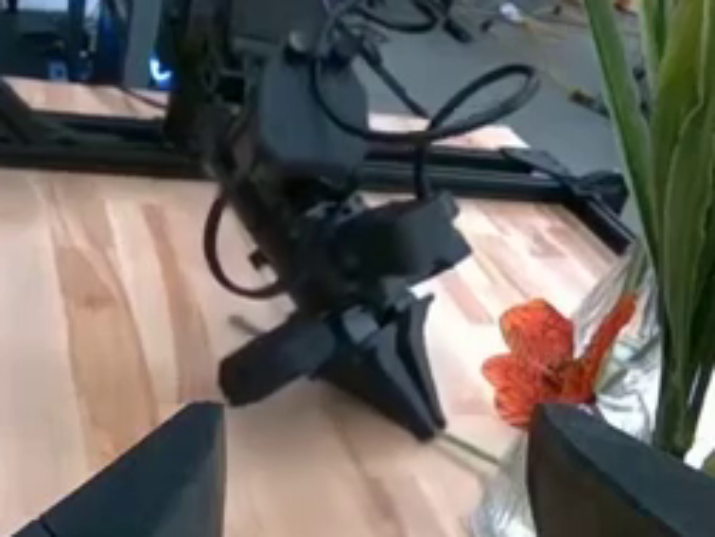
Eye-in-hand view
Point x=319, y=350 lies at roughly 18.9 inches from the camera.
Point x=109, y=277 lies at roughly 23.8 inches from the camera.
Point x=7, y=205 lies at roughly 25.6 inches from the camera.
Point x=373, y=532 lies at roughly 18.3 inches from the camera.
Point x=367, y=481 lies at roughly 19.6 inches from the camera.
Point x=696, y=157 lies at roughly 6.6 inches from the camera.
